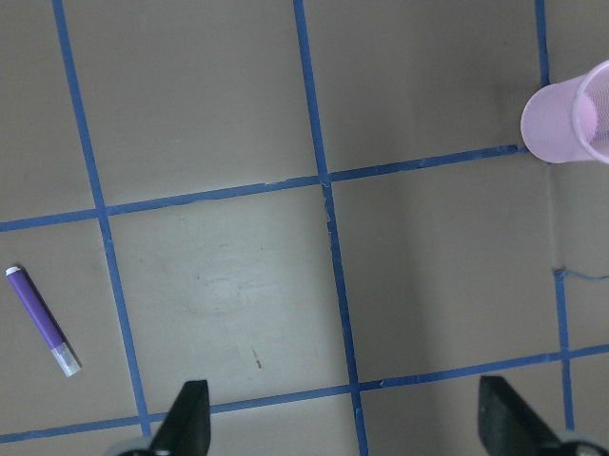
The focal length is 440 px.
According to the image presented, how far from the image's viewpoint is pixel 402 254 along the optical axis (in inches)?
18.86

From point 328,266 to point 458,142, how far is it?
0.623 feet

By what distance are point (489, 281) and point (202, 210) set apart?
1.056 feet

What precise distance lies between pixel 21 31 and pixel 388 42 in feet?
1.222

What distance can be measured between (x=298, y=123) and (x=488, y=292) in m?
0.277

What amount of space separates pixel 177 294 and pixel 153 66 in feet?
0.791

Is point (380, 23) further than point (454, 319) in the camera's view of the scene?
No

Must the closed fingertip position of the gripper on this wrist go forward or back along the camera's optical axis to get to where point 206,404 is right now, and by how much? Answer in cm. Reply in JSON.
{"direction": "back", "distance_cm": 1.8}

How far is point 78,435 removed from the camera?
19.70 inches

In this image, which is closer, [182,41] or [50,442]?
[182,41]

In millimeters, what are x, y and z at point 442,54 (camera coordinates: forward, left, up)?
(452, -138, 180)

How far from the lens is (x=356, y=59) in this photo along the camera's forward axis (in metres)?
0.452

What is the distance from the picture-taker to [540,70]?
455 millimetres

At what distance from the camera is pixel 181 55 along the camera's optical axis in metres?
0.449

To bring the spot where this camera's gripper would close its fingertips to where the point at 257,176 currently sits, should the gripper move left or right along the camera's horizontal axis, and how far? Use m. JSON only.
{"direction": "left", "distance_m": 0.065}

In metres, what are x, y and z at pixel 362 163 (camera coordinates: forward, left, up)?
(0.466, -0.058, 0.070)

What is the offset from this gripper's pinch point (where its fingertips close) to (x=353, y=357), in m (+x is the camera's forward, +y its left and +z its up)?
(0.334, -0.040, -0.086)

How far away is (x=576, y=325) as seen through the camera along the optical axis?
0.492 metres

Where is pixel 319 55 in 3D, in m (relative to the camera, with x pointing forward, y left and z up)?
(0.451, -0.012, 0.178)

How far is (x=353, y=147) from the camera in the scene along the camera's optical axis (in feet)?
1.520

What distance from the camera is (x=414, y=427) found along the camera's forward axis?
50.6cm

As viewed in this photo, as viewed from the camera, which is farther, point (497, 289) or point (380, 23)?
point (497, 289)

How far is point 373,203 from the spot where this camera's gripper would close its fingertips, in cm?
32.8

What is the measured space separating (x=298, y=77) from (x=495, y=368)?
386mm

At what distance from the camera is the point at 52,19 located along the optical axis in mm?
443
